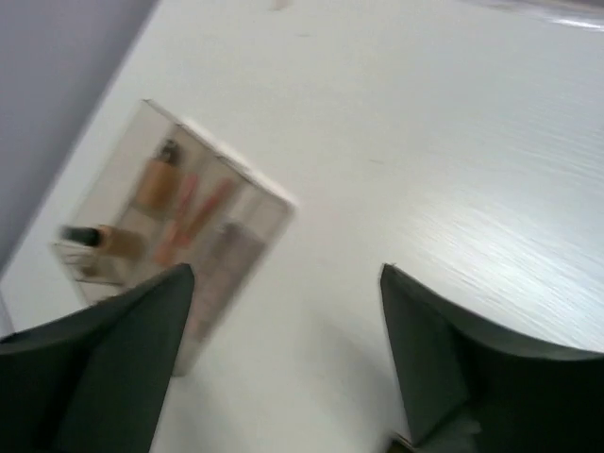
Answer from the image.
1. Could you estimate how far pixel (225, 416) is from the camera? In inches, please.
The camera is 14.5 in from pixel (225, 416).
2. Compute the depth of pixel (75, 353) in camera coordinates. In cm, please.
7.5 cm from the camera.
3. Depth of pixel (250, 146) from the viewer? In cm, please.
42.8 cm, roughly.
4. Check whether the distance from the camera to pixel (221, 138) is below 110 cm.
Yes
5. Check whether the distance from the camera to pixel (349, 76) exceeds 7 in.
Yes
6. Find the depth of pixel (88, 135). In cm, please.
Looks like 62.1 cm.
